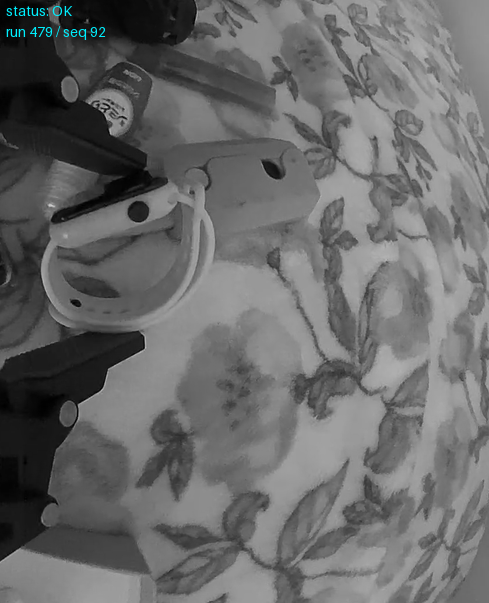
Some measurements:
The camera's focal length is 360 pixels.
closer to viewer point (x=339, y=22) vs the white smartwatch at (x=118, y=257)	the white smartwatch at (x=118, y=257)
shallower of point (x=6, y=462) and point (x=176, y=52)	point (x=6, y=462)
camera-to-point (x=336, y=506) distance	160 mm
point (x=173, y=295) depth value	112 mm
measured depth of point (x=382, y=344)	184 mm
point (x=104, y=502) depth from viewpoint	115 mm
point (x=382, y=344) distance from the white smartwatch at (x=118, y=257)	140 mm
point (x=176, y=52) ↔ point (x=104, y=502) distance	206 mm
